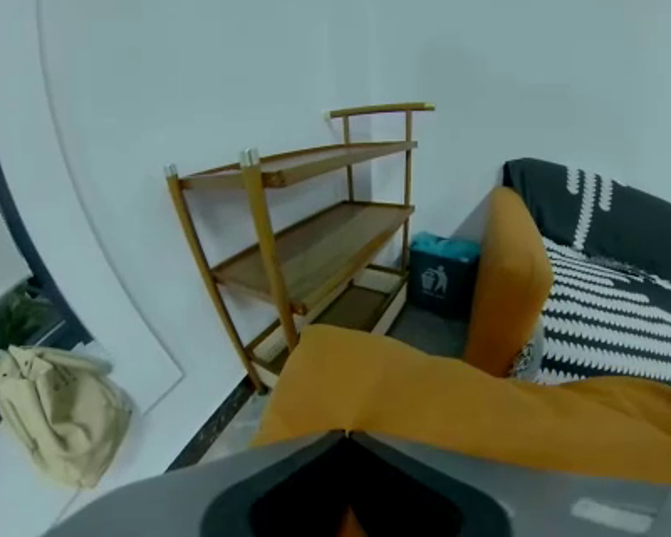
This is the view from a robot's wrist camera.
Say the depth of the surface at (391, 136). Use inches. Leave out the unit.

37.7

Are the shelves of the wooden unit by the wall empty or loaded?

Empty

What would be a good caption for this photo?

A wooden shelf unit stands against a white wall beside orange furniture and a small dark bin.

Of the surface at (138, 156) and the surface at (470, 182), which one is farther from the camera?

surface at (470, 182)

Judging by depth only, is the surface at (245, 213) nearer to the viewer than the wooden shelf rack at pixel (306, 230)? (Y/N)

Y.

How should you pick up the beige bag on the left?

Grip the gathered fabric at its top

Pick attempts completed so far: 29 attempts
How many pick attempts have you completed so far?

29 attempts

